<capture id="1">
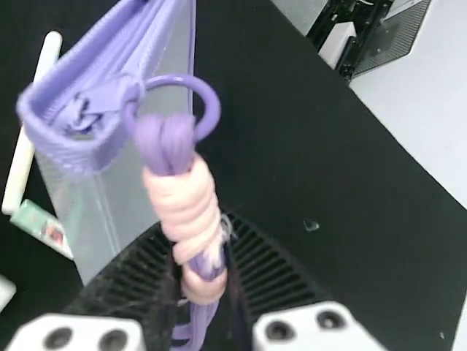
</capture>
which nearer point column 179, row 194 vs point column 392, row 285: Point column 179, row 194.
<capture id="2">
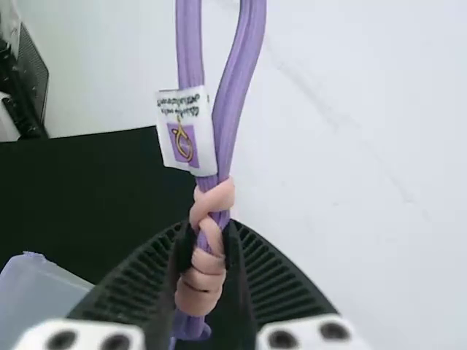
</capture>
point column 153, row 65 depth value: 533 millimeters.
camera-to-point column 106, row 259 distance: 360 millimeters.
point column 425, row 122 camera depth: 310 millimeters.
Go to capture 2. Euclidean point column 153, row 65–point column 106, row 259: 318 millimeters.
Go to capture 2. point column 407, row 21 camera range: 327 millimeters.
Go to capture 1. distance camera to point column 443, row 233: 463 millimeters.
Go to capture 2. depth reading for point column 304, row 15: 372 millimeters.
